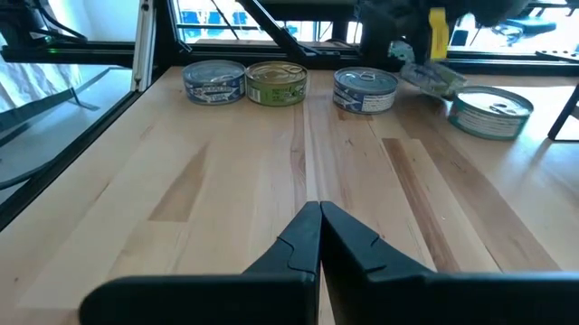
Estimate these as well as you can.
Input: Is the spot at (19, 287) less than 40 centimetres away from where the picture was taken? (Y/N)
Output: Y
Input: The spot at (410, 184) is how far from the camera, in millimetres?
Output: Looks like 273 millimetres.
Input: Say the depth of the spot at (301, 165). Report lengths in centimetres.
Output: Roughly 29.0 centimetres from the viewpoint.
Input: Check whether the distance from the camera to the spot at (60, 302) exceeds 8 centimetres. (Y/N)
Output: Y
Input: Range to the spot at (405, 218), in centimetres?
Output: Estimated at 23.8 centimetres.
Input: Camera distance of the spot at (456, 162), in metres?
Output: About 0.304 metres.
